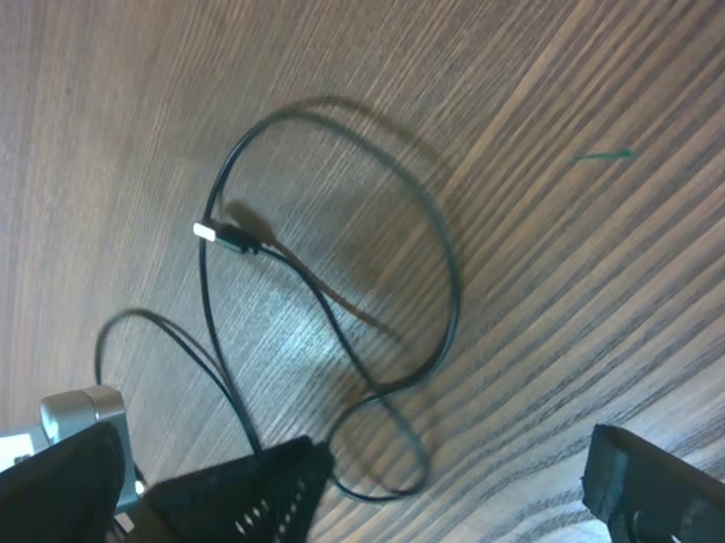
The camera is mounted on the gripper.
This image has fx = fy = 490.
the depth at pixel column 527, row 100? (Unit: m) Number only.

0.164

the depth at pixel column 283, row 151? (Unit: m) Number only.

0.227

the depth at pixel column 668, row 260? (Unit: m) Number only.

0.155

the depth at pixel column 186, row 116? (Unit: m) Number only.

0.255

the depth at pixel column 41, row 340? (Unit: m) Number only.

0.440

